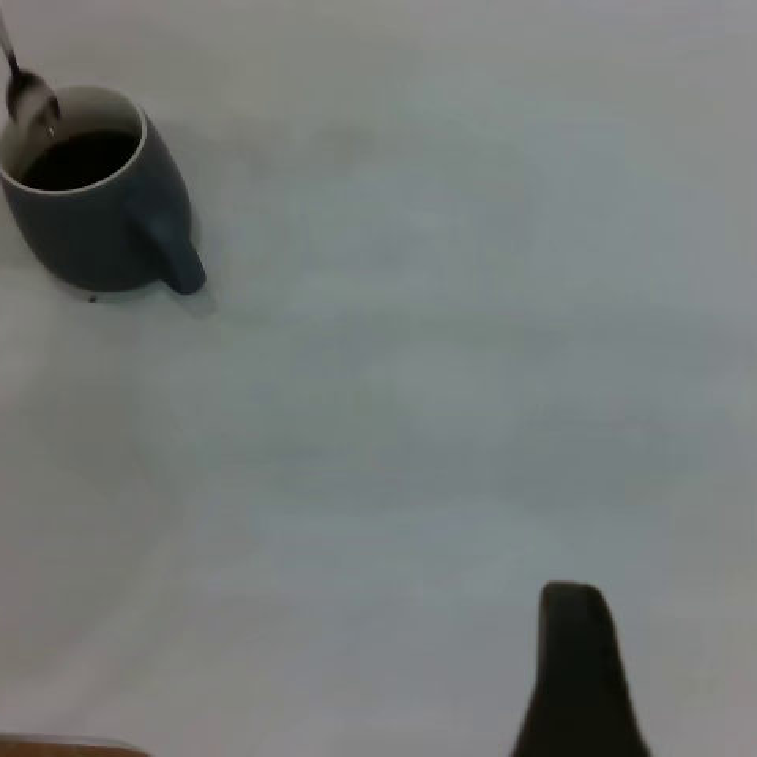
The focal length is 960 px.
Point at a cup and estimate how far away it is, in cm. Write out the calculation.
Location: (89, 197)
Endpoints: (27, 240), (175, 166)
Size in the image = sqrt((175 - 27)**2 + (240 - 166)**2) = 165 px
Physical size ~ 9.0 cm
Depth = focal length * physical size / size in the image = 960 * 9.0 / 165 = 52.4 cm
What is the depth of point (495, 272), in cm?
56.9
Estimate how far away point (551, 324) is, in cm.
55.1
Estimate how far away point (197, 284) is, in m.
0.551
